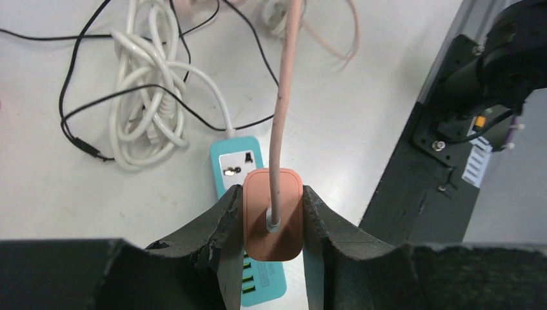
In this image, the depth of pixel (316, 147) is roughly 0.34 m.
In this image, the depth of pixel (295, 77) is roughly 0.35 m.
In this image, the depth of pixel (486, 53) is roughly 0.29 m.
In this image, the depth of pixel (198, 261) is roughly 0.06 m.
In this image, the depth of pixel (63, 180) is roughly 0.28 m.
In this image, the depth of pixel (212, 48) is roughly 0.34 m.
The distance from the camera to pixel (351, 204) is 0.33 m.
